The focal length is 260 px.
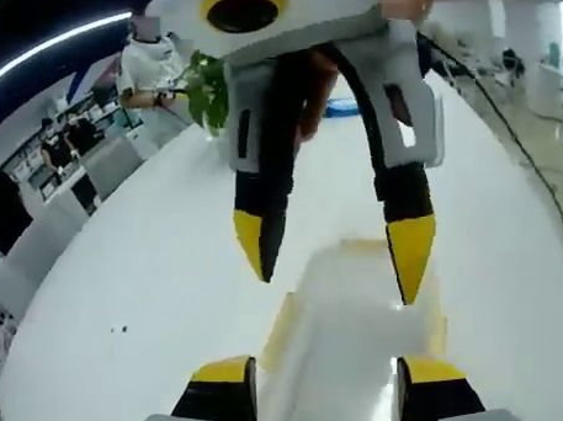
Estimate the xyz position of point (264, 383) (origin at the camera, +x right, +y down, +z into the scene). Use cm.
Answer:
(-2.2, 15.8, 20.4)

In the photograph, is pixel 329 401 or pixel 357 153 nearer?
pixel 329 401

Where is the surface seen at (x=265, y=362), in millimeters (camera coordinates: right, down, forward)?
(-20, 145, 221)

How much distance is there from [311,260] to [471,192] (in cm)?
25.8

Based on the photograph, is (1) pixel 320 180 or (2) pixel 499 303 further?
(1) pixel 320 180

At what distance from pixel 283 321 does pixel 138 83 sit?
1.324m

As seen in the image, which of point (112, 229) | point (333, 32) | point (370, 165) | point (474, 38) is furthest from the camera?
point (474, 38)

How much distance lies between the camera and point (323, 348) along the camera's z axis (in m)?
0.216

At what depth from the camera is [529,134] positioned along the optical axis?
1659 mm

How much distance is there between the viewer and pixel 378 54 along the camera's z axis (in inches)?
3.55

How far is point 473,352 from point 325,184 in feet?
1.096

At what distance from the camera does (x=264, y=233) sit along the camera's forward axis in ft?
0.485

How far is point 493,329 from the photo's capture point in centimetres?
16.3

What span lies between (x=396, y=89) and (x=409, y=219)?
0.057 m

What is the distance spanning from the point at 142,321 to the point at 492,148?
68.1 cm

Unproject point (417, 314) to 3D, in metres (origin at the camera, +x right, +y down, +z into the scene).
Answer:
(0.127, 0.099, 0.210)

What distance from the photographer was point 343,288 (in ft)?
0.861

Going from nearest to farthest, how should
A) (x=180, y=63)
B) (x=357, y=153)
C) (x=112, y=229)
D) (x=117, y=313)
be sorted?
1. (x=117, y=313)
2. (x=357, y=153)
3. (x=112, y=229)
4. (x=180, y=63)

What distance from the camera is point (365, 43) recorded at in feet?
0.297

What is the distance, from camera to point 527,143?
1560 millimetres

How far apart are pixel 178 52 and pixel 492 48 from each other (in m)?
3.735

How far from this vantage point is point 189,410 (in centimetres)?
6.2

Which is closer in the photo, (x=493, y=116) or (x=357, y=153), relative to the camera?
(x=357, y=153)
